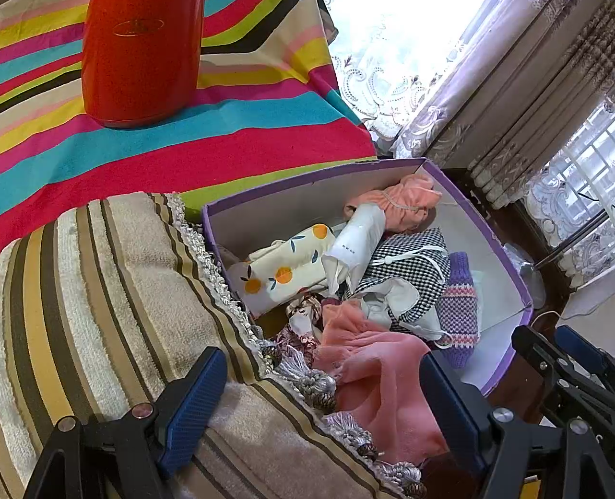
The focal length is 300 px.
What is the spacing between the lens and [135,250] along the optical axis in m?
0.124

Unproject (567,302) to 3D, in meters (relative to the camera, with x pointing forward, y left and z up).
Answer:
(1.420, -1.758, -0.327)

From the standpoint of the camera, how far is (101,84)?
0.205 m

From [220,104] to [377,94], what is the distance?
0.984 m

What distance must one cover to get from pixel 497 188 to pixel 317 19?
5.242 feet

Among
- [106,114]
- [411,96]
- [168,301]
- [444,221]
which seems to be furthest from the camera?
[411,96]

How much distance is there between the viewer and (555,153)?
1163 millimetres

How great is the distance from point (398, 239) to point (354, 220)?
0.058m

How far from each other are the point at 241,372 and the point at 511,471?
0.103 meters

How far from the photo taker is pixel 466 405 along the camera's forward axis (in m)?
0.066

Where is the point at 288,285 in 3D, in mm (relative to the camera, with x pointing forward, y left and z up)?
(241, 16, -29)

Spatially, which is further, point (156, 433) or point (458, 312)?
point (458, 312)

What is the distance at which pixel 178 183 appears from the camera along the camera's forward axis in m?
0.234

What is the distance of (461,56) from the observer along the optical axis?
0.810 meters

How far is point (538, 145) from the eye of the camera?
1192 mm

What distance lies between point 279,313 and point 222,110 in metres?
0.234

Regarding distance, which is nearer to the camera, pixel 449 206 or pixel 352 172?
pixel 352 172

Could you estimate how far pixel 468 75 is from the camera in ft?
2.731

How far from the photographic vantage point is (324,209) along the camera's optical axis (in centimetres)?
30.7

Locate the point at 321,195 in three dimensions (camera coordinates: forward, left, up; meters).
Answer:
(0.287, -0.013, 0.052)

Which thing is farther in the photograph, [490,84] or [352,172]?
[490,84]

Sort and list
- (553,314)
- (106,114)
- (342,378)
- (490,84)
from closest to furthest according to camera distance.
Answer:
(342,378), (106,114), (490,84), (553,314)

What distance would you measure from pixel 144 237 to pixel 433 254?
261 mm
